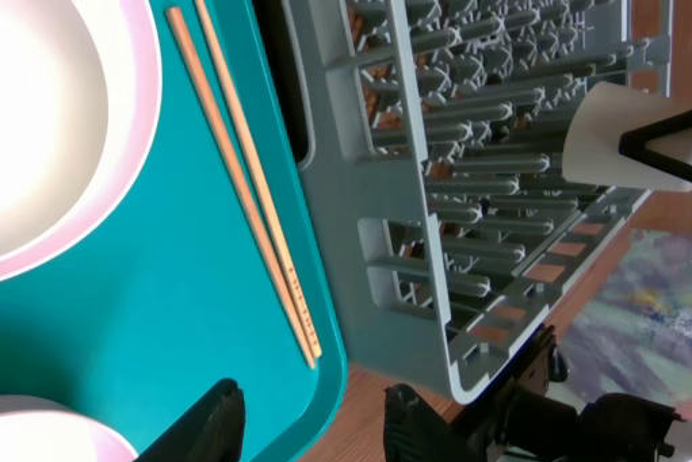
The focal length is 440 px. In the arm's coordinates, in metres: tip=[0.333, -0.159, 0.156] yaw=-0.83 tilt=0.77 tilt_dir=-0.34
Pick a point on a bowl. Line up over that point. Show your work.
Bowl: at (20, 121)
Where the gripper would land: (100, 279)
Offset right in the image ≈ -0.030 m
Offset up in the image ≈ 0.072 m
Image right, in the arm's axes = (cos(yaw), sin(yaw)) = (cos(-0.83), sin(-0.83)) = (0.675, -0.738)
Image up, in the arm's axes = (-sin(yaw), cos(yaw)) = (0.738, 0.675)
Move = offset right × image right + offset up × image up = -0.030 × (0.675, -0.738) + 0.072 × (0.738, 0.675) = (0.033, 0.071) m
Goal = tip + move = (0.333, -0.159) + (0.033, 0.071) = (0.366, -0.088) m
Distance to move = √(0.033² + 0.071²) = 0.078 m
Lined up before moving (within 0.02 m)? 0.078 ≥ 0.02, so no
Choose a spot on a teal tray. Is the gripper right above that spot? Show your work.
Teal tray: at (144, 317)
Where the gripper would land: (100, 279)
Offset right in the image ≈ 0.022 m
Offset up in the image ≈ -0.024 m
Image right, in the arm's axes = (cos(yaw), sin(yaw)) = (cos(-0.83), sin(-0.83)) = (0.675, -0.738)
Image up, in the arm's axes = (-sin(yaw), cos(yaw)) = (0.738, 0.675)
Move = offset right × image right + offset up × image up = 0.022 × (0.675, -0.738) + (-0.024) × (0.738, 0.675) = (-0.003, -0.032) m
Goal = tip + move = (0.333, -0.159) + (-0.003, -0.032) = (0.330, -0.191) m
Distance to move = √((-0.003)² + (-0.032)²) = 0.032 m
Lined up (within 0.02 m)? 0.032 ≥ 0.02, so no
